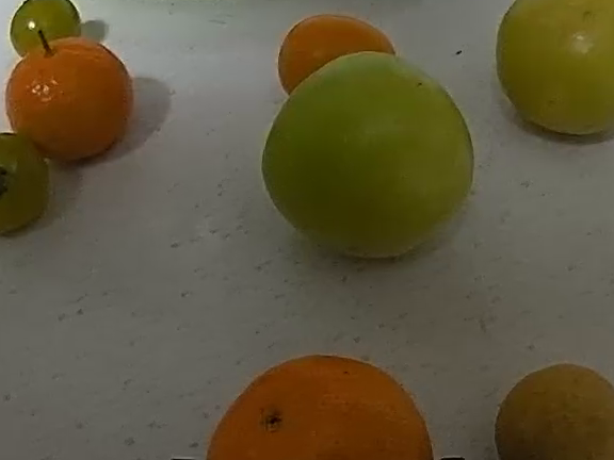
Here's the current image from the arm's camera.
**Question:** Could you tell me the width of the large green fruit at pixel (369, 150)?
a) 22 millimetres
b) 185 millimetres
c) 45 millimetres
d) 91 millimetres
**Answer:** c

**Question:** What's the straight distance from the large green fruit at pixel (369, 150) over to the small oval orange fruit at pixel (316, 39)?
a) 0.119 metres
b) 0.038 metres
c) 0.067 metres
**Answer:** c

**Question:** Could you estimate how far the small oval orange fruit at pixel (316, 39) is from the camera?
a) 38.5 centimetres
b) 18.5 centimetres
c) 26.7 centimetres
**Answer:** b

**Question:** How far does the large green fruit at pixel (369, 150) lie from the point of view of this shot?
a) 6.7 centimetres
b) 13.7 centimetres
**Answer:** b

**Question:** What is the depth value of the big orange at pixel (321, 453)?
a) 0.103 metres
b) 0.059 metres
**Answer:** a

